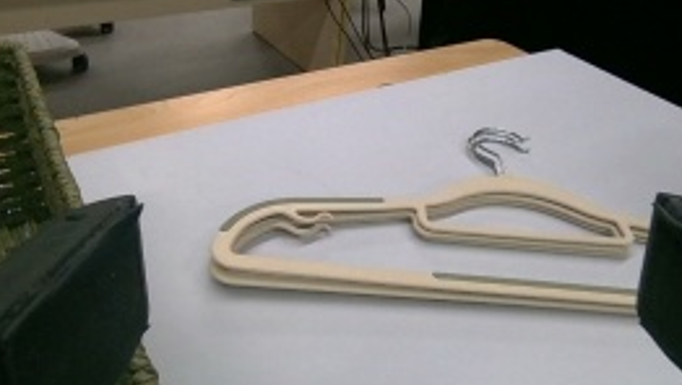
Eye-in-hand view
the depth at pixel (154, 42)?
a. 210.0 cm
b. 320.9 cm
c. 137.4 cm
a.

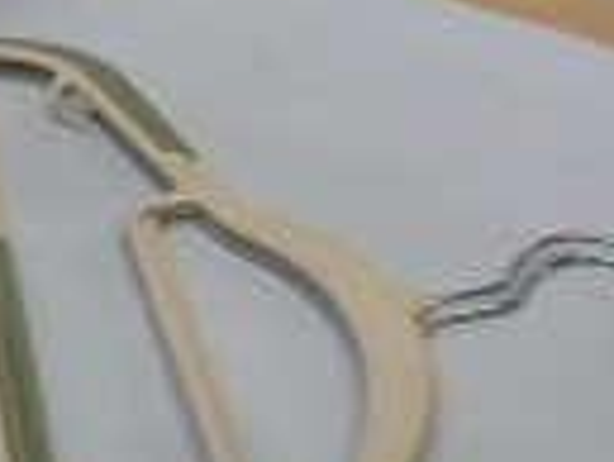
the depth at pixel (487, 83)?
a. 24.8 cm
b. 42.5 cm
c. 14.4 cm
b.

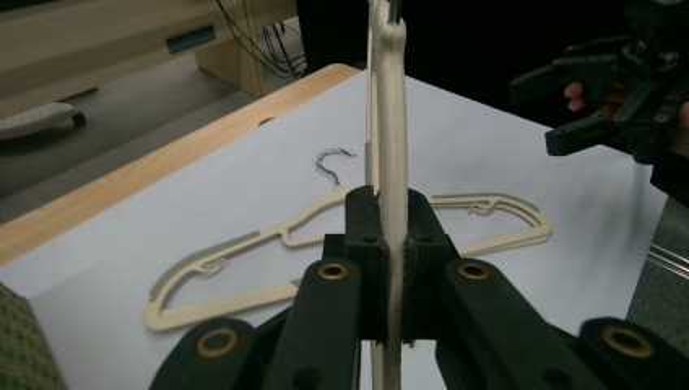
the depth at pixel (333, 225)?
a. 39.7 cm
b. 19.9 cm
a.

